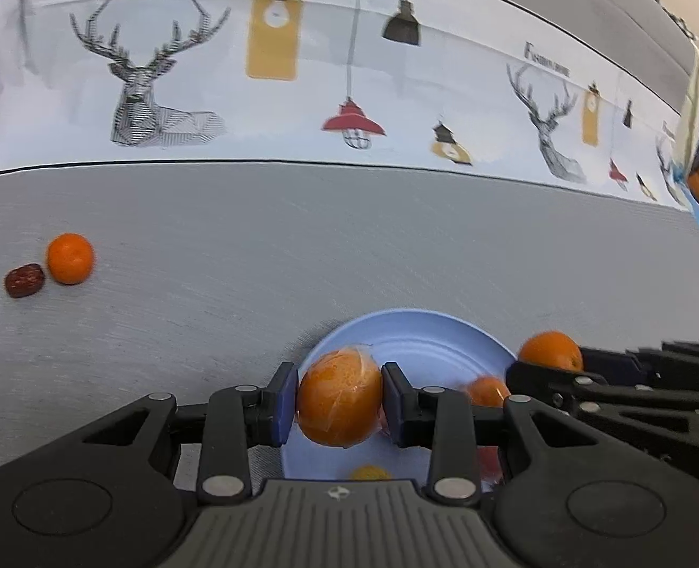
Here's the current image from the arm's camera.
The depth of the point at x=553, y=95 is 0.577 m.
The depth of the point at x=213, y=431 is 0.080 m.
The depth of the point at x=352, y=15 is 0.414 m.
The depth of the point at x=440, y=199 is 0.429 m.
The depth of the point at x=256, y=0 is 0.371 m.
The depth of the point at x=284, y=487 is 0.061 m.
